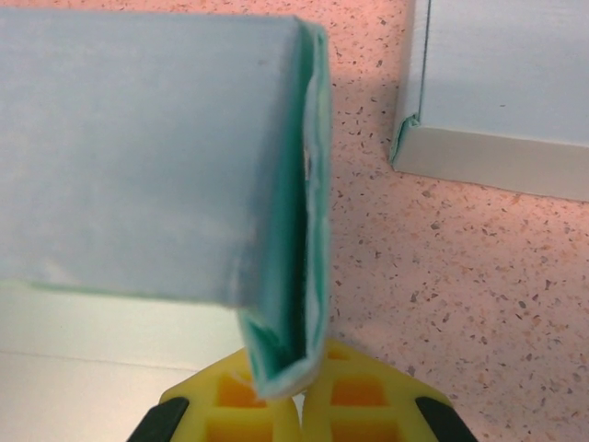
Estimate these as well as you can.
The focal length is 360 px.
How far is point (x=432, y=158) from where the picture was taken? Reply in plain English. The distance from the camera to point (x=432, y=158) is 16.7 cm.
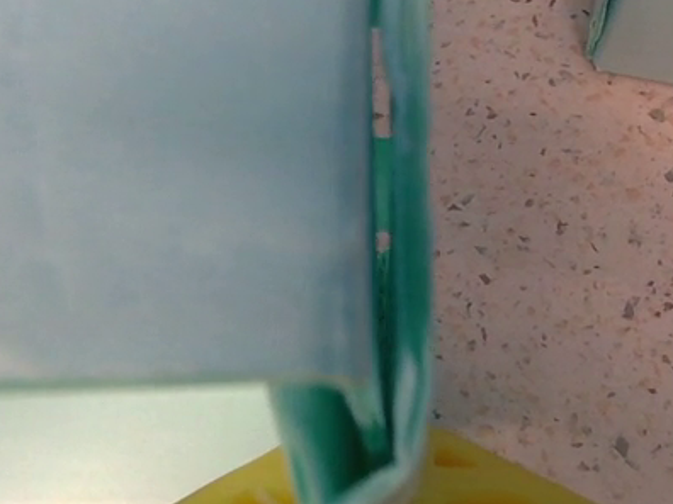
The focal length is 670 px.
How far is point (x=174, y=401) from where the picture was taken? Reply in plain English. The distance from the camera to point (x=174, y=401) is 13.9 cm.
